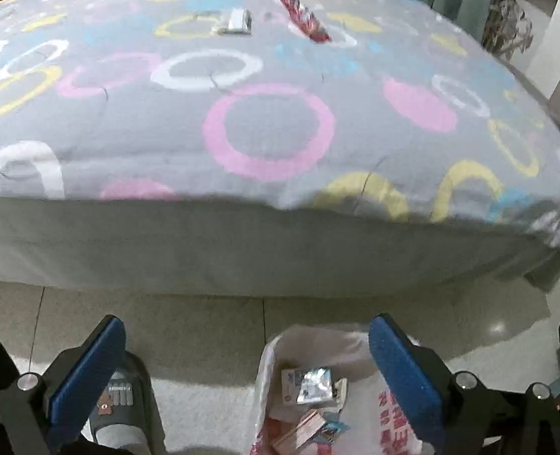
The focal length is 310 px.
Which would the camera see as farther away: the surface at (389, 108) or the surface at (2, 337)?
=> The surface at (2, 337)
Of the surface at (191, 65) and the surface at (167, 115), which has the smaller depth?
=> The surface at (167, 115)
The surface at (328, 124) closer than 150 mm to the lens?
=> Nope
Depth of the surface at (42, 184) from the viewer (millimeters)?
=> 178 mm
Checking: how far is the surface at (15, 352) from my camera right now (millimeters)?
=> 426 mm
